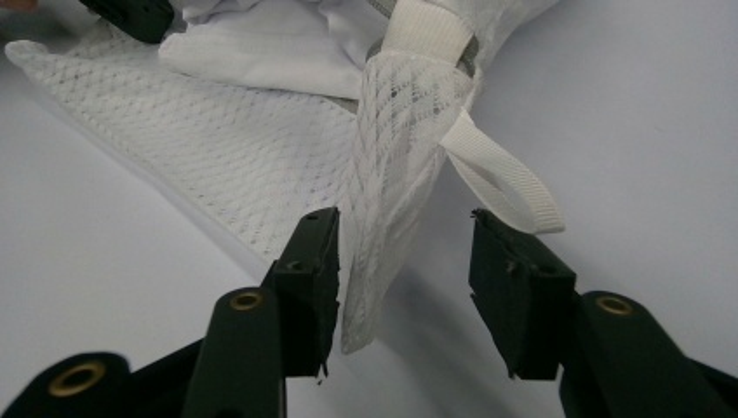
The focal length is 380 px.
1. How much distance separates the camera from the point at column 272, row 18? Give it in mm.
That's 179 mm.
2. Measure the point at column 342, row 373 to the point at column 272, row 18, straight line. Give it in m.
That's roughly 0.159 m.
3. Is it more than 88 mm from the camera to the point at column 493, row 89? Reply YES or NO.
YES
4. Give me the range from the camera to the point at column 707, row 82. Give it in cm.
Roughly 16.2 cm.
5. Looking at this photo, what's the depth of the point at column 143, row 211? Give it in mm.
Estimated at 160 mm.
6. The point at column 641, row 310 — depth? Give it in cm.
About 6.3 cm from the camera.
